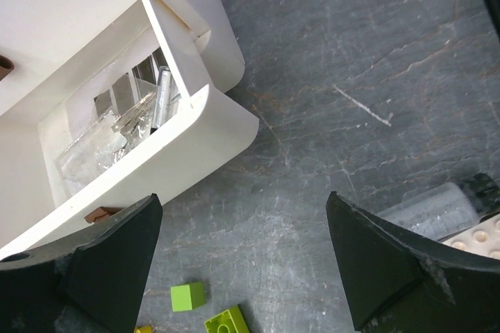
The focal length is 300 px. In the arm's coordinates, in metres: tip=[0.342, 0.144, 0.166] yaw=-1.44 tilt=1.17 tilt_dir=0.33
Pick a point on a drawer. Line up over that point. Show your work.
Drawer: pixel (32, 214)
Spot straight below the gripper: (315, 218)
Gap right in the picture ≈ -0.262 m
Gap up in the picture ≈ 0.005 m
Picture right, in the arm's axes = (cos(yaw), sin(yaw)) = (cos(-1.44), sin(-1.44)) = (0.130, -0.991)
Picture up, in the arm's axes = (-sin(yaw), cos(yaw)) = (0.991, 0.130)
Move = gap right × picture right + gap up × picture up = -0.262 × (0.130, -0.991) + 0.005 × (0.991, 0.130) = (-0.029, 0.260) m
Target = tip + move = (0.342, 0.144) + (-0.029, 0.260) = (0.313, 0.404) m
Length of the move = √((-0.029)² + 0.260²) = 0.262 m
Lined up to begin with (within 0.02 m)? 0.262 ≥ 0.02, so no
